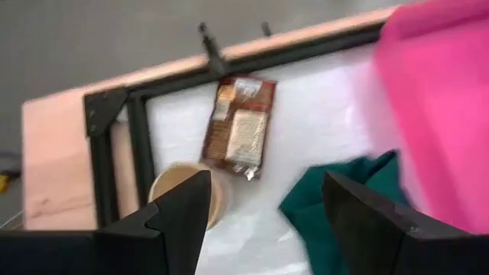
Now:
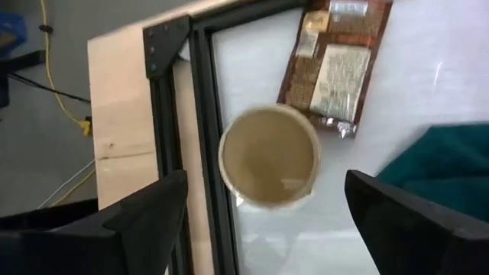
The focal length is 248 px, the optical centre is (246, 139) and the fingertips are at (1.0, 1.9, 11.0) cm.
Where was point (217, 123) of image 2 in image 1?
[151, 174]
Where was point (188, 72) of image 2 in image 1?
[125, 131]
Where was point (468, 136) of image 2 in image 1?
[337, 170]
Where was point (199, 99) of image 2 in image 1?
[136, 154]
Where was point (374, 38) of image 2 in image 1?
[267, 105]
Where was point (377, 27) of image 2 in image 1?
[268, 98]
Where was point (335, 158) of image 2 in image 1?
[246, 195]
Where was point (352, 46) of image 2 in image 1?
[253, 111]
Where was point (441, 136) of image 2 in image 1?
[316, 172]
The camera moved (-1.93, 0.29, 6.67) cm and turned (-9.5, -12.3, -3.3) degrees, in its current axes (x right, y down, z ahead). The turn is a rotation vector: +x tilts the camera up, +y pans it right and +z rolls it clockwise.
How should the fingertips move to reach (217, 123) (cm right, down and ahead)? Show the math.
Match in image 1: (151, 174)
Lens distortion: small
With the camera's turn undone = (151, 174) rotated by (9.5, 12.3, 3.3) degrees = (208, 128)
Parallax in x = 208 - 217 = -9 px, too small to triangulate
Estimated depth ≈ 26.6 cm
Right of the camera = (x - centre x) * depth / focal length = (217 - 246) * 26.6 / 248 = -3.1 cm
Down from the camera = (y - centre y) * depth / focal length = (123 - 139) * 26.6 / 248 = -1.7 cm
From the fingertips = (right, down, depth) - fingertips = (-3.1, -1.7, 26.6) - (1.0, 1.9, 11.0) = (-4.1, -3.6, 15.6) cm
Between the fingers? no
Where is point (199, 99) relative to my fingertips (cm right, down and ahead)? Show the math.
Match in image 1: (136, 154)
Lens distortion: small
With the camera's turn undone = (136, 154) rotated by (9.5, 12.3, 3.3) degrees = (195, 109)
Parallax in y = 109 - 99 = 10 px
Pixels from centre = 109 - 139 = -30 px
Depth = (focal length * move down - pixels from centre * move ahead) / parallax = (248 * 0.29 - (-30) * 6.67) / 10 = (71.92 - (-200.1)) / 10 = 272.02 / 10 = 27.2 cm
Right of the camera = (x - centre x) * depth / focal length = (199 - 246) * 27.2 / 248 = -5.2 cm
Down from the camera = (y - centre y) * depth / focal length = (99 - 139) * 27.2 / 248 = -4.4 cm
From the fingertips = (right, down, depth) - fingertips = (-5.2, -4.4, 27.2) - (1.0, 1.9, 11.0) = (-6.2, -6.3, 16.2) cm
Between the fingers? no
